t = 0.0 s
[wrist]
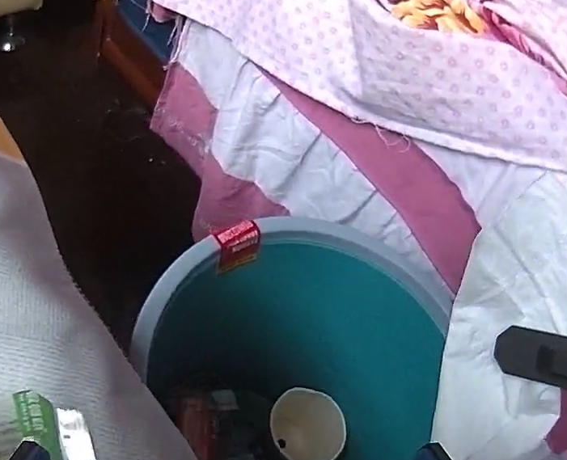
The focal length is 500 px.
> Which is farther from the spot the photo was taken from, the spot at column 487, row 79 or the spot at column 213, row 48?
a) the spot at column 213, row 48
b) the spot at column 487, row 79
a
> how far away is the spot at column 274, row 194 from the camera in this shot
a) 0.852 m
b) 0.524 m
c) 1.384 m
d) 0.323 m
b
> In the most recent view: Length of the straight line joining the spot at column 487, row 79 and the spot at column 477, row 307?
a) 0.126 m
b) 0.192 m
b
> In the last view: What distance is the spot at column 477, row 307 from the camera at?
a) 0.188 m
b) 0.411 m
a
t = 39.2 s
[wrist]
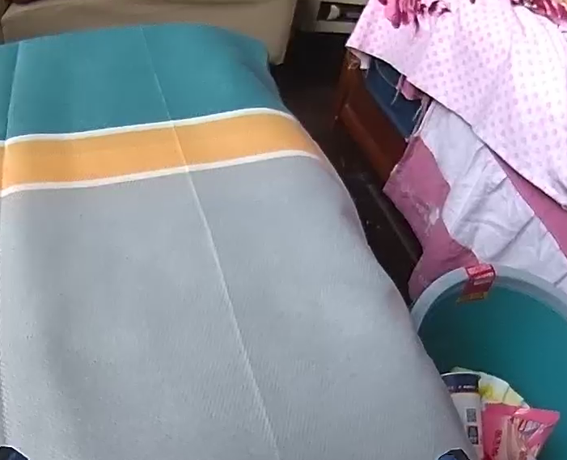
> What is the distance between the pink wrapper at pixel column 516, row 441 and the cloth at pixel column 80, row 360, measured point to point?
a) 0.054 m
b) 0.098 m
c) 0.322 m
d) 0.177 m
c
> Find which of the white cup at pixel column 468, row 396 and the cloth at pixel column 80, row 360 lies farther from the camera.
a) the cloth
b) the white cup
b
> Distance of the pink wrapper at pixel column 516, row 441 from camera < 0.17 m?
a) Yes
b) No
b
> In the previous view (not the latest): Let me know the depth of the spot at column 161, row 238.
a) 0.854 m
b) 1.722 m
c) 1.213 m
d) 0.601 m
a
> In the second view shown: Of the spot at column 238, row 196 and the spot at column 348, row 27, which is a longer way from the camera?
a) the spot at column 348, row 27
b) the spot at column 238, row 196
a
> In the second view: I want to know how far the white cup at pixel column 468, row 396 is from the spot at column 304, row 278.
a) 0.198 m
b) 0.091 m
a
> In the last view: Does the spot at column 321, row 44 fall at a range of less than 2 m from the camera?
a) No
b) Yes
b
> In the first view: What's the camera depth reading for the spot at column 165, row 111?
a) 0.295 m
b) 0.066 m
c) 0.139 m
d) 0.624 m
d
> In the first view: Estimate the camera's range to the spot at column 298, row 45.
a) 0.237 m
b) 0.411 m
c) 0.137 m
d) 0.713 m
b
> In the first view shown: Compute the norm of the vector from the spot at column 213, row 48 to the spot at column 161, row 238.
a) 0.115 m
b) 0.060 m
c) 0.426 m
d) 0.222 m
c
